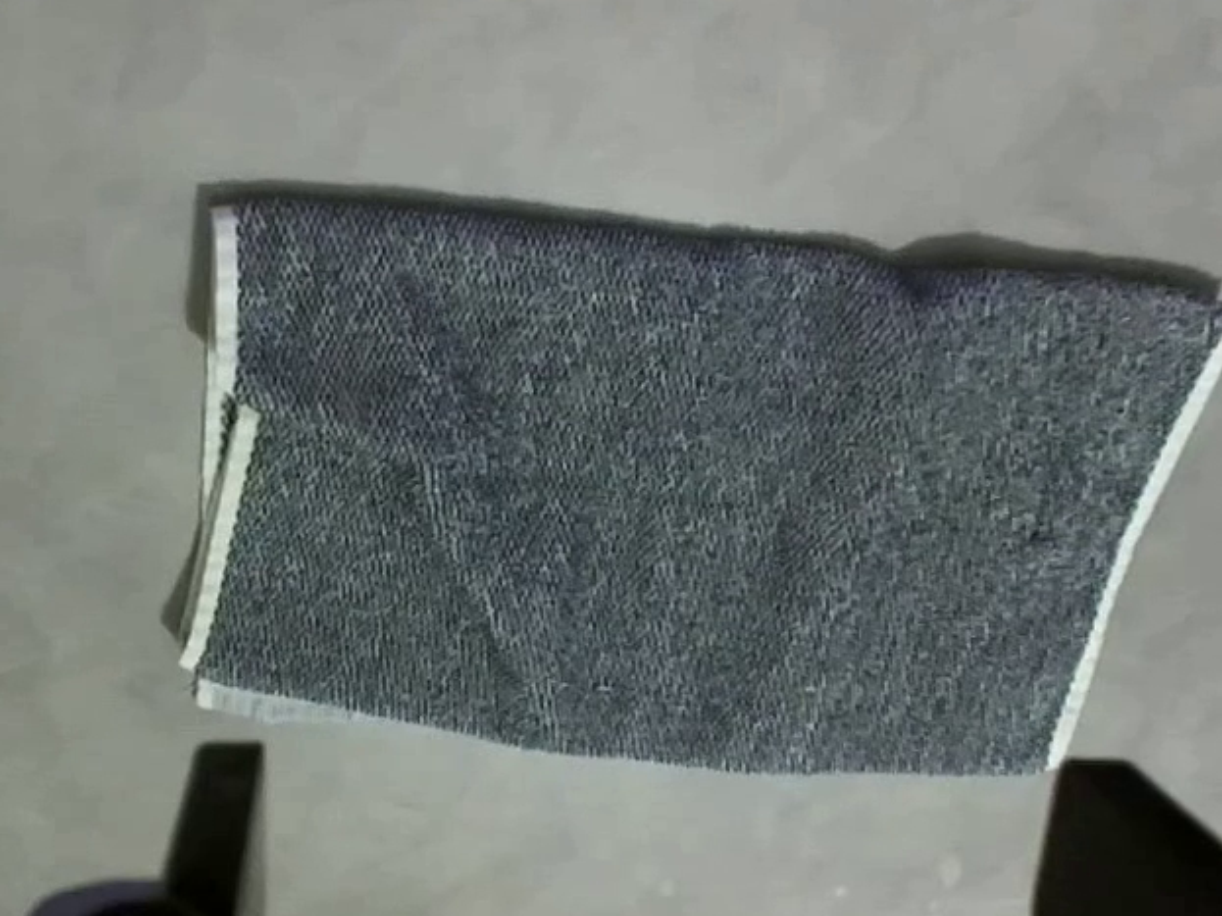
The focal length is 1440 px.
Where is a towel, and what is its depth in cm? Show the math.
Position in the image: (695, 514)
Endpoints: (204, 450), (1142, 529)
Apparent size = √((1142 - 204)² + (529 - 450)²) = 941 px
Physical size ≈ 41.8 cm
Depth = focal length · physical size / apparent size = 1440 · 41.8 / 941 = 64.0 cm
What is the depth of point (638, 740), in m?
0.665
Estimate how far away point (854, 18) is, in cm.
53.3
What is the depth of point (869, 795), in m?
0.714
